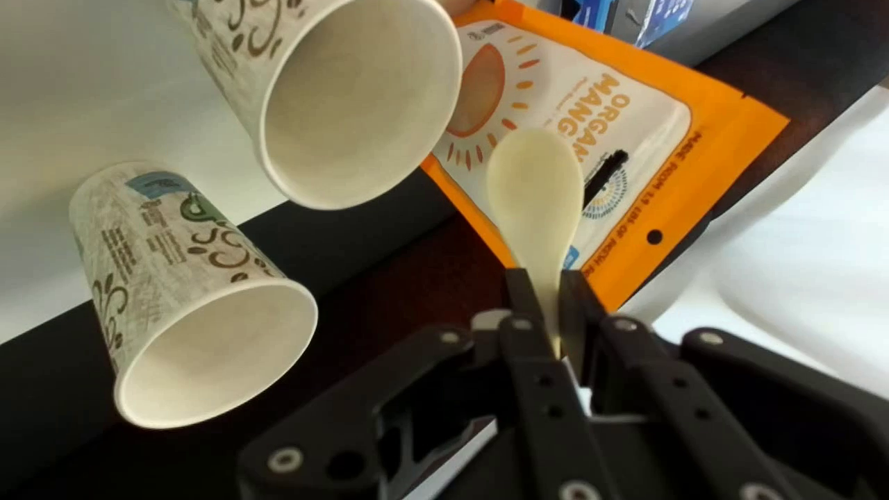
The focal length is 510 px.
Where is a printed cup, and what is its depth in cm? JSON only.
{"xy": [208, 320], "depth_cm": 26.8}
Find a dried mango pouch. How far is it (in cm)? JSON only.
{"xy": [560, 78], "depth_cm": 29.0}
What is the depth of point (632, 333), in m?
0.12
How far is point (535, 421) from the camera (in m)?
0.09
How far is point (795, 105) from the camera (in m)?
1.40
